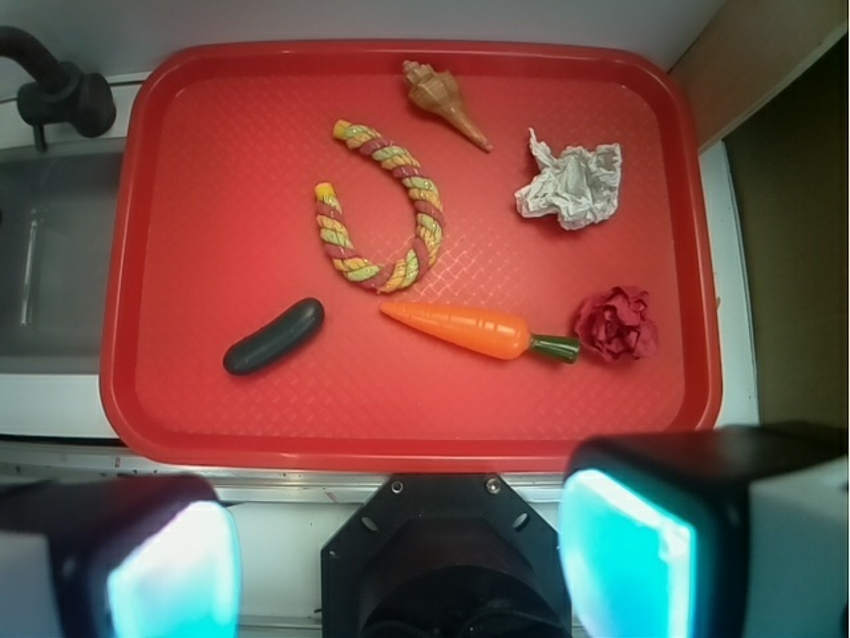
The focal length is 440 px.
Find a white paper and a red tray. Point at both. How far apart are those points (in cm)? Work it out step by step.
White paper: pixel (573, 182), depth ≈ 28.0 cm
Red tray: pixel (173, 398), depth ≈ 27.4 cm
Offset in the image plane ≈ 29.2 cm
Depth offset = 28.0 − 27.4 = 0.6 cm
Straight-line distance = √(offset in the image plane² + depth offset²) = √(29.2² + 0.6²) = 29.2 cm
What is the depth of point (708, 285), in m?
0.277
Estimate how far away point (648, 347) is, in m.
0.251
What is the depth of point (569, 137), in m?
0.306
